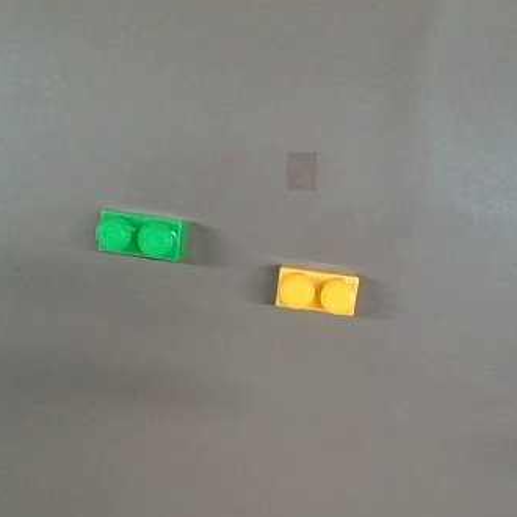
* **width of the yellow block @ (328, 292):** 31 millimetres
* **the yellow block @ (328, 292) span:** 61 millimetres
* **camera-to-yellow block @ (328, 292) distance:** 462 millimetres
